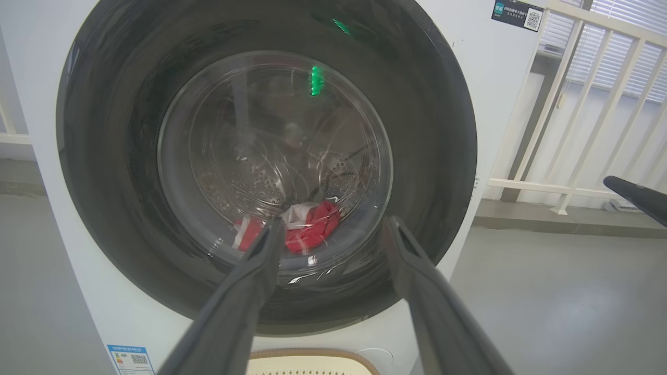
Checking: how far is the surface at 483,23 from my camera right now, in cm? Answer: 28 cm
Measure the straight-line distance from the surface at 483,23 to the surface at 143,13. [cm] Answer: 35 cm
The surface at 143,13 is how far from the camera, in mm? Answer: 218 mm
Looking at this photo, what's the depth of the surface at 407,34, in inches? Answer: 9 in
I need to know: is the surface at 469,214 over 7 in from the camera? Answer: yep
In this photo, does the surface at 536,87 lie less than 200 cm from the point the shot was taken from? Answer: yep
